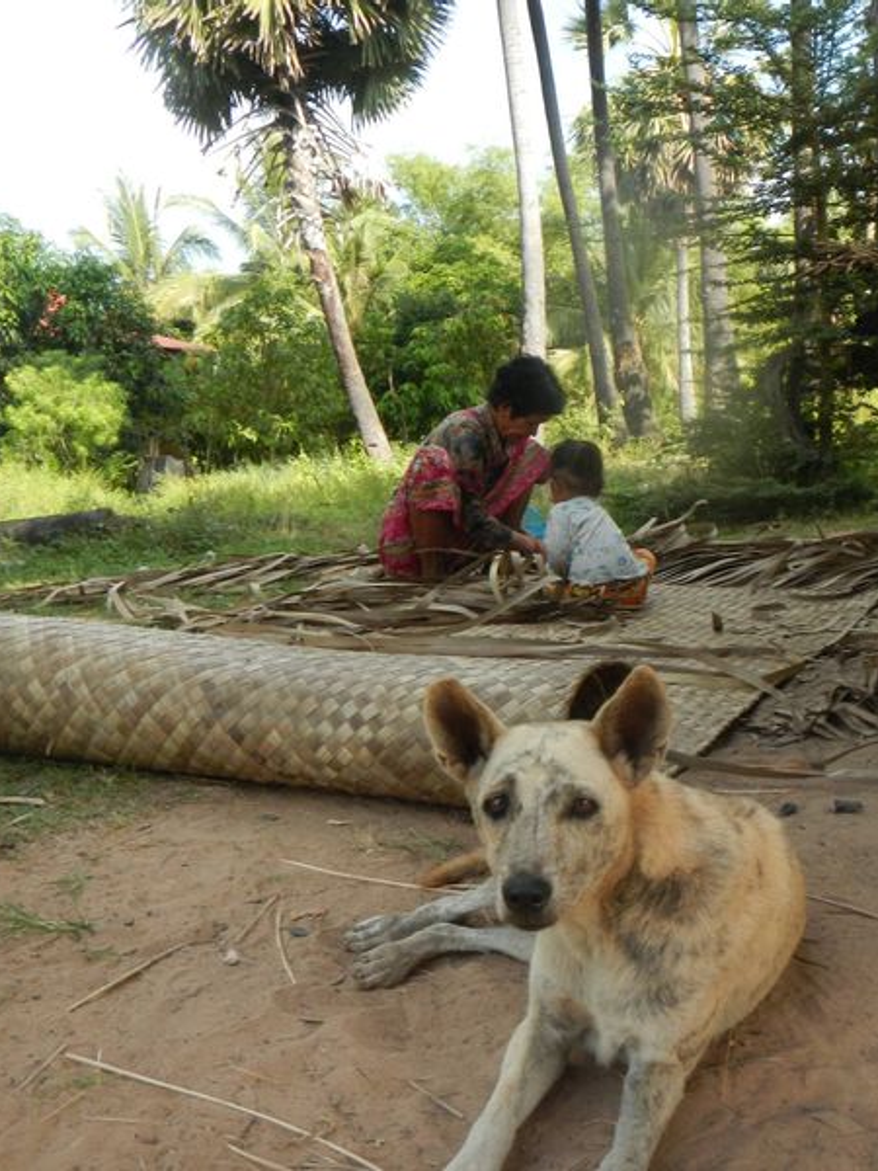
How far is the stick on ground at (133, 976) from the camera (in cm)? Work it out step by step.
Edge pixels: (68, 1012), (183, 943)
Actual span ~ 31.1 cm
Span in the image = sqrt((183 - 68)**2 + (1012 - 943)**2) = 134 px
Focal length ~ 1150 px
Distance = focal length * actual span / span in the image = 1150 * 31.1 / 134 = 266.9 cm
